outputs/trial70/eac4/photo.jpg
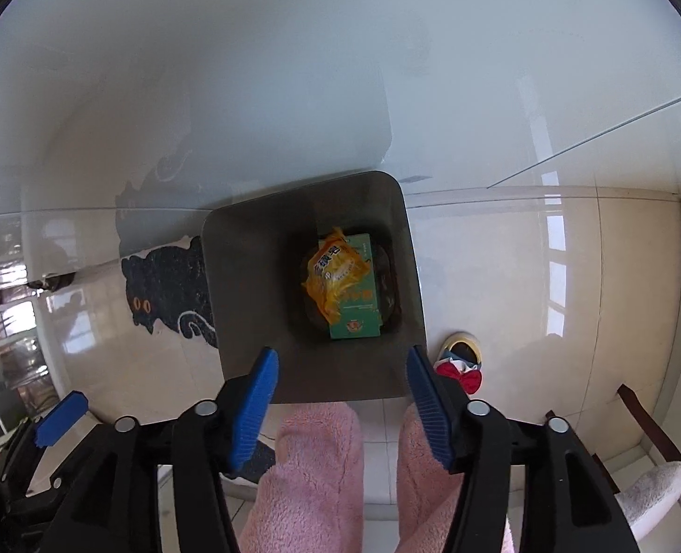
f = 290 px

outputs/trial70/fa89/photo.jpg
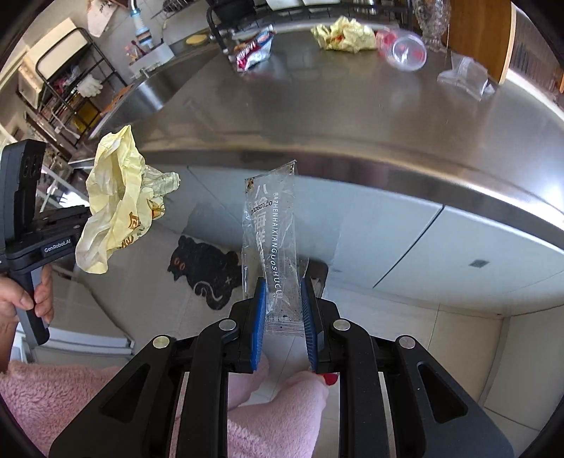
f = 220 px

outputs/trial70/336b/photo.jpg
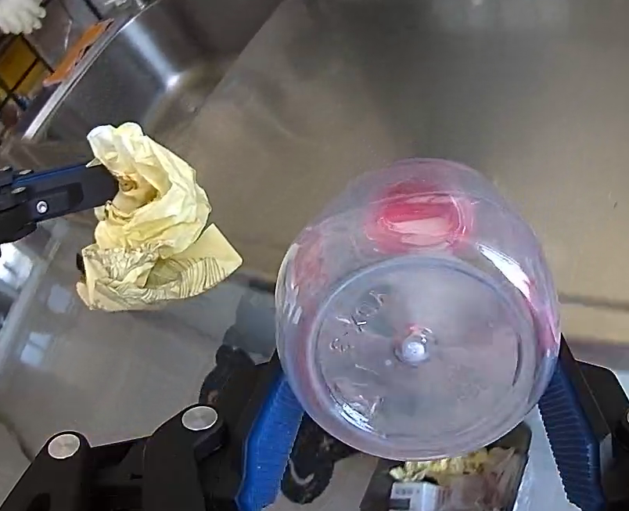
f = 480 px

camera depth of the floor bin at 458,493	0.617 m.
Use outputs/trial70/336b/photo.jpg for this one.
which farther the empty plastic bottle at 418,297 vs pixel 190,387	Pixel 190,387.
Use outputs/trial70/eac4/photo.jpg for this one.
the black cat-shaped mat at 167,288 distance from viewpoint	0.743 m.
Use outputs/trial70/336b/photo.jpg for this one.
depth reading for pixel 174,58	0.933 m.
